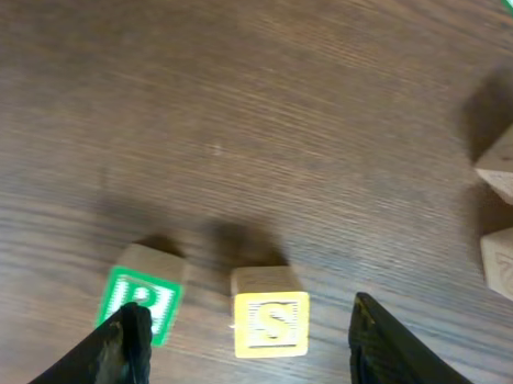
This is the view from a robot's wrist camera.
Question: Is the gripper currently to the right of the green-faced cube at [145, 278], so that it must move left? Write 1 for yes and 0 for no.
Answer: 1

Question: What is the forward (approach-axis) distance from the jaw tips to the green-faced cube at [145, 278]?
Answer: roughly 4.7cm

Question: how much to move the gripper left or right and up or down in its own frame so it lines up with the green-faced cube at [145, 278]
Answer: left 3.7cm, down 2.4cm

